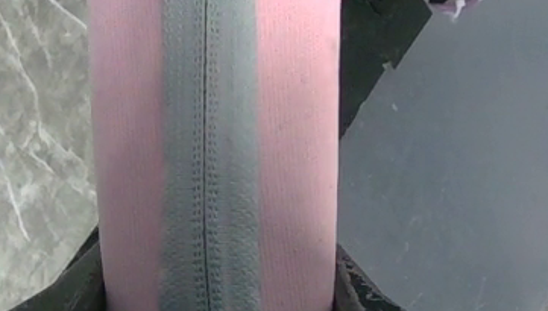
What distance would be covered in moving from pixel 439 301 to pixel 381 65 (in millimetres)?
242

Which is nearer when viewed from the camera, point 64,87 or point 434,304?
point 64,87

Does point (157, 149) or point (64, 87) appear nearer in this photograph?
point (157, 149)

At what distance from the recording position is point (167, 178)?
9.2 centimetres

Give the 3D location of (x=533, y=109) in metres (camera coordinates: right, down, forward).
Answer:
(0.272, -0.047, 0.693)

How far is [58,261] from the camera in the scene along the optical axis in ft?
1.317

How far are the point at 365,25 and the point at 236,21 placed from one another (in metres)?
0.453

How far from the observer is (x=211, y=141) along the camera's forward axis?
90 mm

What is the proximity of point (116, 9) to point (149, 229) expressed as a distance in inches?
1.23

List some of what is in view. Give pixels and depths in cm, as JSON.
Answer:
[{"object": "grey zipper", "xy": [207, 37], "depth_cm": 8.9}]

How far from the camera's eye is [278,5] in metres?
0.093

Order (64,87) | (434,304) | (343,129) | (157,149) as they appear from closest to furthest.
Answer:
(157,149) < (64,87) < (343,129) < (434,304)

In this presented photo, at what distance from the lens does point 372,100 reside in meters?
0.545

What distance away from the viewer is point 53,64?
15.23 inches

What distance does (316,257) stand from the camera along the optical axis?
100 millimetres

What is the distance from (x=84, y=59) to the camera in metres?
0.399

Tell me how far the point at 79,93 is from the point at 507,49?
43.4 cm

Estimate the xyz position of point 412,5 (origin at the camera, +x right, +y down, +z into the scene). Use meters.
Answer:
(0.116, -0.126, 0.556)
